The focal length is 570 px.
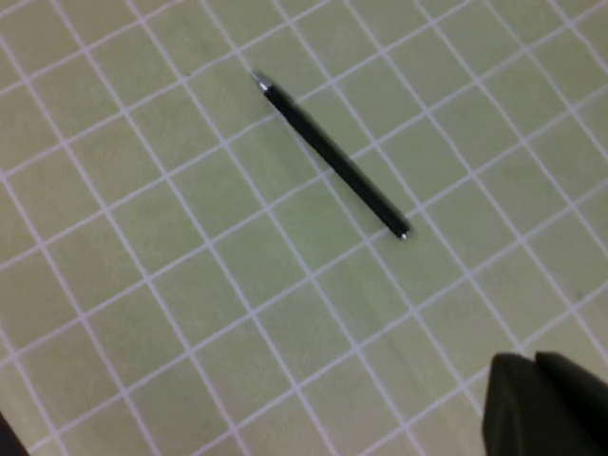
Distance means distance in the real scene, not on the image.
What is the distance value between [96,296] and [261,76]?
0.484 ft

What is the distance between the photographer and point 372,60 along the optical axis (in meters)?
0.33

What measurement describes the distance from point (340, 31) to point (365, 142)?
0.07 meters

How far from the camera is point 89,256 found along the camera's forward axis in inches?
11.51

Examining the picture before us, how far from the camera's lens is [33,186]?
295 millimetres

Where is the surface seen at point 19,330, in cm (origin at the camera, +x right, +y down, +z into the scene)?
(-13.5, 4.7, 28.3)

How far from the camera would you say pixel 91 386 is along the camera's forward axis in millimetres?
283

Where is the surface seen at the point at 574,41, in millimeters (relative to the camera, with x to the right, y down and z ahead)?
(171, -119, 355)

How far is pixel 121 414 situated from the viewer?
28.2 cm

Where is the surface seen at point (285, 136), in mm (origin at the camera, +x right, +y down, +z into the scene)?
(-6, -54, 315)

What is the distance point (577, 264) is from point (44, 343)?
11.55 inches

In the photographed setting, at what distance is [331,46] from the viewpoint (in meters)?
0.33

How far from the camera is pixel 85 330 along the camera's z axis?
0.940 ft

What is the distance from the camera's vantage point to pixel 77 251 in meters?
0.29

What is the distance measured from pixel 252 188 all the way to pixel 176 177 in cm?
4.1

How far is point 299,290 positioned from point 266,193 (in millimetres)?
55

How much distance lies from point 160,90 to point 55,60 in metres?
0.06

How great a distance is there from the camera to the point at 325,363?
301 millimetres
